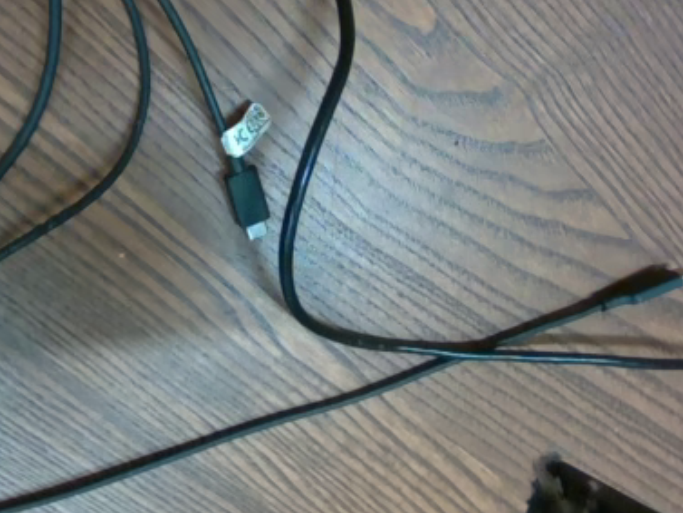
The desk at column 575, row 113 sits 260 millimetres from the camera.
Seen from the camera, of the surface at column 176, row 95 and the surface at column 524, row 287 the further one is the surface at column 524, row 287.
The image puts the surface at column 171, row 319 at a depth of 219 millimetres.
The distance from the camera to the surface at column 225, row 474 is 239 millimetres.
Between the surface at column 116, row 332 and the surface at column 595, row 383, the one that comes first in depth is the surface at column 116, row 332.
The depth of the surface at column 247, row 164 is 216 millimetres.
